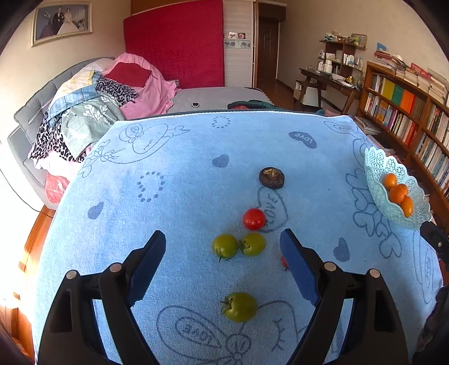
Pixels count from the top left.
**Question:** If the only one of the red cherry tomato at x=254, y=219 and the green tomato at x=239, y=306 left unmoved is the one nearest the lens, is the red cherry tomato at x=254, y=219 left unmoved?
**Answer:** no

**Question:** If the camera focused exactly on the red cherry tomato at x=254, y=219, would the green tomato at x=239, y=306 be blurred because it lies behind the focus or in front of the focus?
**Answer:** in front of the focus

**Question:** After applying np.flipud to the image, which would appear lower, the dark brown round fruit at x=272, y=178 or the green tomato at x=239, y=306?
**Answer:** the dark brown round fruit

